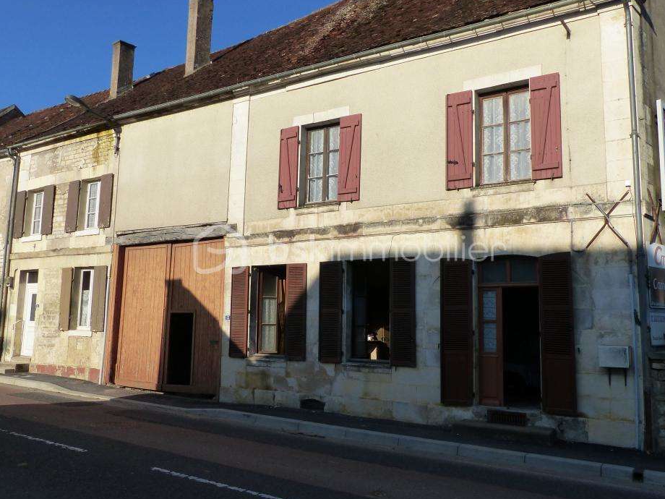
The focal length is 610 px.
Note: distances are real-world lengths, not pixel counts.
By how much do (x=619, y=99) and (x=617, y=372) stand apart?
381cm

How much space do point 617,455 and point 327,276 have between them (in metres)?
5.48

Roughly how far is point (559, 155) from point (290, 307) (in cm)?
545

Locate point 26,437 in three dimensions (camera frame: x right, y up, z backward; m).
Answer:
(-3.80, -2.34, -7.72)

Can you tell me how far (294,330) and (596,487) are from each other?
20.2 ft

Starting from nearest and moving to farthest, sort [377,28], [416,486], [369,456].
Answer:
[416,486] → [369,456] → [377,28]

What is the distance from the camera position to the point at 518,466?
7.37 metres

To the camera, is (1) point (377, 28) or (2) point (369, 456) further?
(1) point (377, 28)

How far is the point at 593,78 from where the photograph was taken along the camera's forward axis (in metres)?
8.84

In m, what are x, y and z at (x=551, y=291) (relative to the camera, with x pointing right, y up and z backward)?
(3.16, -0.61, -8.77)

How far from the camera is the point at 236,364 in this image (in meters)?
12.2

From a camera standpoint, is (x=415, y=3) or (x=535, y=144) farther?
(x=415, y=3)

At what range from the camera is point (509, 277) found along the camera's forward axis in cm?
940

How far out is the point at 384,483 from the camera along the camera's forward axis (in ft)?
20.1

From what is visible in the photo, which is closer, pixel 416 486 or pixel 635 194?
pixel 416 486

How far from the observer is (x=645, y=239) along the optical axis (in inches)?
327

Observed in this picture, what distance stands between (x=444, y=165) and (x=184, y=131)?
263 inches

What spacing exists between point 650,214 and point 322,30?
28.1ft

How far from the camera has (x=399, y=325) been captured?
33.3 ft

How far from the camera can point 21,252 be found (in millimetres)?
17475

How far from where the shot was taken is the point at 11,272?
693 inches

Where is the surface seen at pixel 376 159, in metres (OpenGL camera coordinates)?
(0.79, 1.60, -10.90)

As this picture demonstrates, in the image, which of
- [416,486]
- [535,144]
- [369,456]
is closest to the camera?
[416,486]
